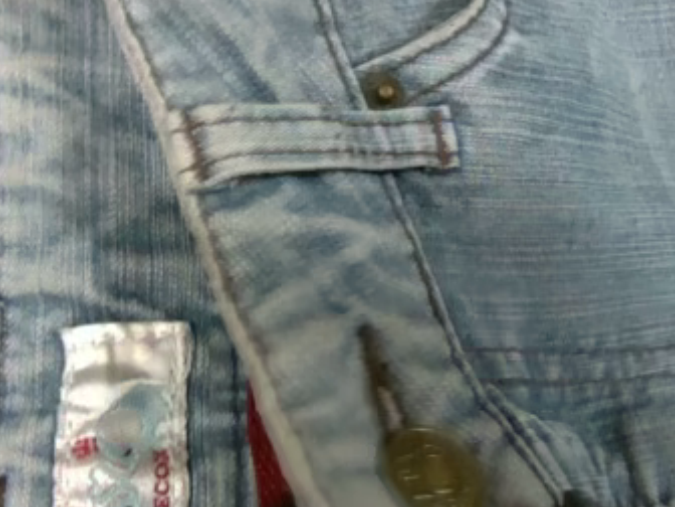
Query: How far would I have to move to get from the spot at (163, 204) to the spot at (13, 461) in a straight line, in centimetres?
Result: Approx. 5 cm
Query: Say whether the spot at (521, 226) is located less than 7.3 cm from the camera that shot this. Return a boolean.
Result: False
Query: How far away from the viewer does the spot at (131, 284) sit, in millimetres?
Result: Approx. 121 mm
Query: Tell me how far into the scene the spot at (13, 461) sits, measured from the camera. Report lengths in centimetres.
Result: Approx. 10 cm
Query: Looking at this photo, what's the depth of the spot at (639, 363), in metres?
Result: Approx. 0.15 m
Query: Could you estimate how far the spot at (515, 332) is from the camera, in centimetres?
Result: Approx. 14 cm
